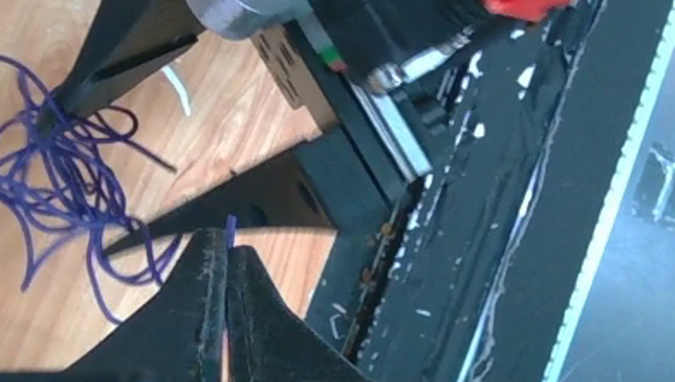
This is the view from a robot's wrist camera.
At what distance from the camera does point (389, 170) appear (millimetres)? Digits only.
161
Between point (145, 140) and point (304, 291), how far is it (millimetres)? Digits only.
113
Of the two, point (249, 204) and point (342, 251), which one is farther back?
point (342, 251)
